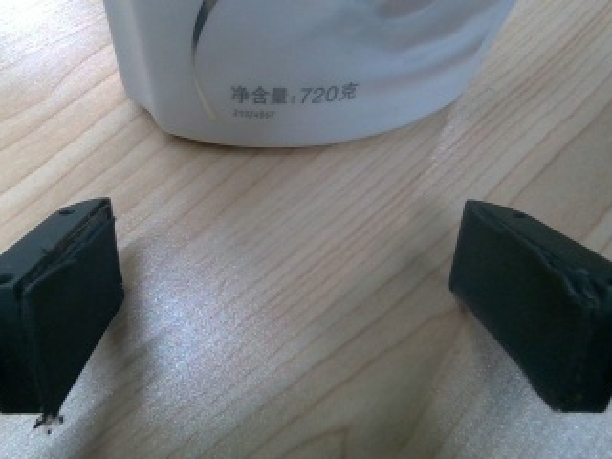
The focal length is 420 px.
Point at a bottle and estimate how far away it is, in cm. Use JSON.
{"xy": [249, 71], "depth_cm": 9.0}
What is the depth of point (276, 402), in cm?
9.1
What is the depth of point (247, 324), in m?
0.098
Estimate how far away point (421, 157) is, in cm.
11.8
